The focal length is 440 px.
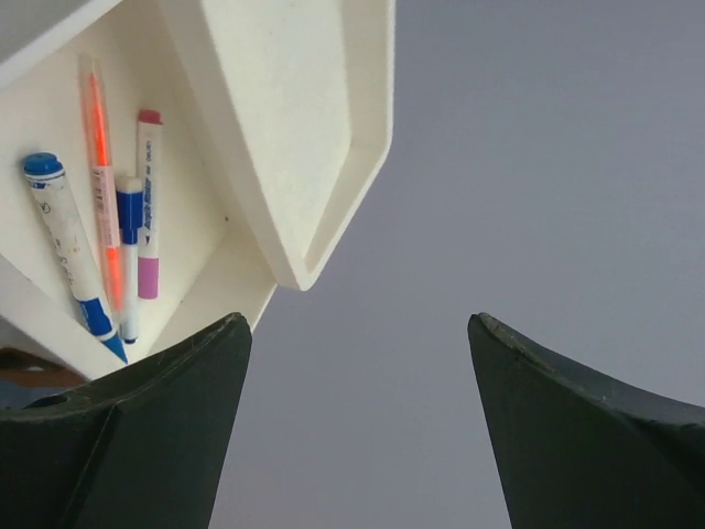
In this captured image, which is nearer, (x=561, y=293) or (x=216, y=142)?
(x=216, y=142)

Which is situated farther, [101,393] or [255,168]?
[255,168]

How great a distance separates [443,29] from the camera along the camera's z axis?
0.510 m

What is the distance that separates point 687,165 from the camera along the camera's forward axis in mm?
461

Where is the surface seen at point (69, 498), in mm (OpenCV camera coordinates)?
(-42, 33, 62)

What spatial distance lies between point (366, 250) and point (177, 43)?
13.28 inches

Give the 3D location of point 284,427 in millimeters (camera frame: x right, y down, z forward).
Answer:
(-86, 175, 487)

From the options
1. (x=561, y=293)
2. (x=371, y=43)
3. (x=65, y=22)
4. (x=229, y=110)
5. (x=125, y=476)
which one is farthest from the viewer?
(x=561, y=293)

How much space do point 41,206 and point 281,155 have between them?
13.5cm

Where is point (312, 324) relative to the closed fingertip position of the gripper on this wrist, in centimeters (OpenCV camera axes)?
(-5.5, 4.3, 34.7)

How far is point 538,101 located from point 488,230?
0.159 meters

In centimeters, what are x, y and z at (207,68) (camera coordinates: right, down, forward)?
(-6.6, -8.7, 18.5)

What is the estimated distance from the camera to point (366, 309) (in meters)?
0.490

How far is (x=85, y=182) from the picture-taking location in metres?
0.228

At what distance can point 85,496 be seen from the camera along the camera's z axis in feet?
0.209

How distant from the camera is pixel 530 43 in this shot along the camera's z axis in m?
0.494

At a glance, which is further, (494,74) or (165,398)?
(494,74)

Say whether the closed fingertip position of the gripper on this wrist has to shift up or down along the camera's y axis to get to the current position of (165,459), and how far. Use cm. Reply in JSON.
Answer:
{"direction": "down", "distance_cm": 2.0}

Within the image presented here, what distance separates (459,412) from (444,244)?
7.20 inches

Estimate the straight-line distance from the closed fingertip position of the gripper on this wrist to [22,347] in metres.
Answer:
0.155

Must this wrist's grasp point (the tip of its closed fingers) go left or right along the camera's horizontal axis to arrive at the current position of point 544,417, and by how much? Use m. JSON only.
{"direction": "right", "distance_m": 0.039}

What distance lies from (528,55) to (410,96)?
14.1 centimetres

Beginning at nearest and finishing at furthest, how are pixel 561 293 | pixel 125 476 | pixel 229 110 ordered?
pixel 125 476, pixel 229 110, pixel 561 293

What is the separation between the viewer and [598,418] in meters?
0.069

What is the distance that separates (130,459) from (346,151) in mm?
389

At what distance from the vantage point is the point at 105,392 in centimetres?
8.0

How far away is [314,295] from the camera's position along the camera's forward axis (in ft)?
1.638
